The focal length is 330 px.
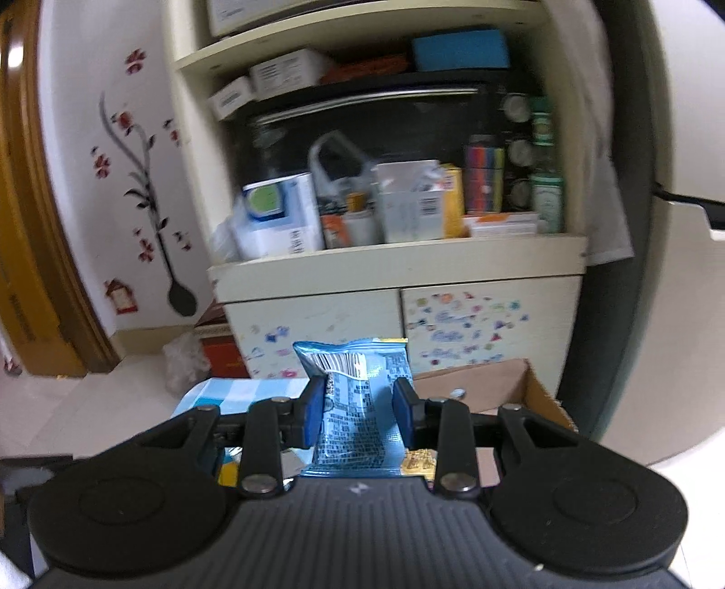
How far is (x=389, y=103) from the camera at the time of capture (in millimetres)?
422

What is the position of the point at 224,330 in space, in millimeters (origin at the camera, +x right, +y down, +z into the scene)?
(-305, 61, 728)

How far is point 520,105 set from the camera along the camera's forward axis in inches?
14.72

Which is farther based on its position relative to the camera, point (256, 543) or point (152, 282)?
point (152, 282)

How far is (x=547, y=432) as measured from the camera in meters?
0.072

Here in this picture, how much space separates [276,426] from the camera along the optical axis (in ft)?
0.258

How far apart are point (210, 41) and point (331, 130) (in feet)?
0.844

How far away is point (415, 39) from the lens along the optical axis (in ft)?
1.232

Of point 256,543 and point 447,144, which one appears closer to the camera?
point 256,543

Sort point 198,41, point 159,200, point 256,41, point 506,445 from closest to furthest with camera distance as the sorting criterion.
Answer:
point 506,445, point 256,41, point 198,41, point 159,200

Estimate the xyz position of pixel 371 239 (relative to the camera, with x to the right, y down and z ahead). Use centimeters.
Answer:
(1.8, -8.6, 44.8)

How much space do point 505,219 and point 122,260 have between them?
1.242 meters

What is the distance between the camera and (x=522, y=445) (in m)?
0.066

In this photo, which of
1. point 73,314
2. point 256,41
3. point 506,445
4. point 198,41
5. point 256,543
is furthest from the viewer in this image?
point 73,314

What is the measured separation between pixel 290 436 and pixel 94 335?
1438 mm

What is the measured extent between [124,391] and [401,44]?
1.331 meters

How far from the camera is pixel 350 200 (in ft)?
1.451

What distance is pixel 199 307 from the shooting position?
1.090m

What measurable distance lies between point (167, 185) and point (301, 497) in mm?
1097

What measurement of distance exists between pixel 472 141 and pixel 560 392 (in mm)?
553

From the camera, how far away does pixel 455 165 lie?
0.439m

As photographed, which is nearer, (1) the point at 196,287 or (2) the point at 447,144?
(2) the point at 447,144

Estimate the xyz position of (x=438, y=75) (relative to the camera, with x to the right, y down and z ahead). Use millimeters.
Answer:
(110, -312, 376)
